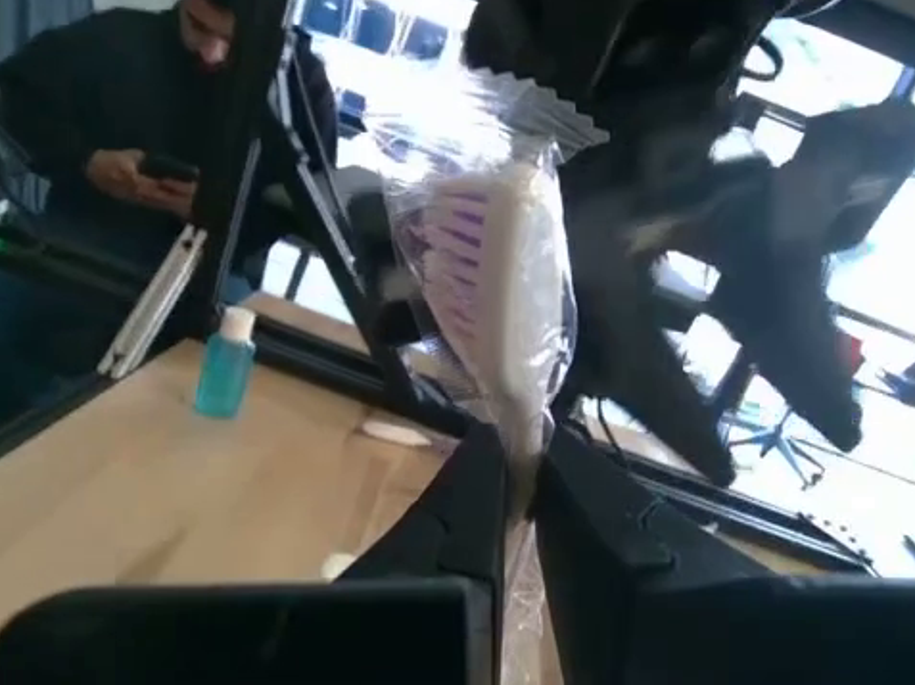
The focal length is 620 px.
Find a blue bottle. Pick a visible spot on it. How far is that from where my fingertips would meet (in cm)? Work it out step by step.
Where the fingertips would meet: at (525, 444), depth ≈ 10.9 cm
Blue bottle: at (229, 346), depth ≈ 47.2 cm
Ahead = object depth - fingertip depth = 47.2 - 10.9 = 36.3 cm
Right of the fingertips ≈ -19.1 cm
Down from the fingertips ≈ -1.3 cm
Straight-line distance = √(ahead² + right² + down²) = √(36.3² + (-19.1)² + (-1.3)²) = 41.0 cm
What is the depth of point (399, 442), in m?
0.56
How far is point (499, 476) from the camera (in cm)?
8.3
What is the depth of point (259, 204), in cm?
57.3
